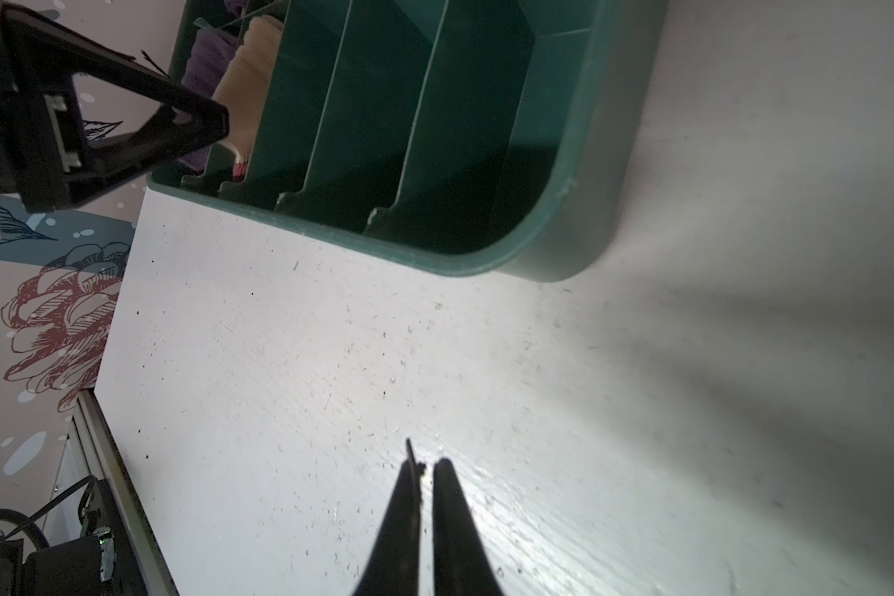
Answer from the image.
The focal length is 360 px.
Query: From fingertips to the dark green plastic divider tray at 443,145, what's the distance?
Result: That's about 4.2 in.
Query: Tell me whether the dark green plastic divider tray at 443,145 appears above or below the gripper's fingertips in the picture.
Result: In the picture, the dark green plastic divider tray at 443,145 is above the gripper's fingertips.
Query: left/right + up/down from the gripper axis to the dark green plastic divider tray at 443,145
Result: It's 0.4 in right and 2.6 in up.
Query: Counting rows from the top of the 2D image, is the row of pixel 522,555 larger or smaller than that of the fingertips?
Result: The row number is larger for pixel 522,555.
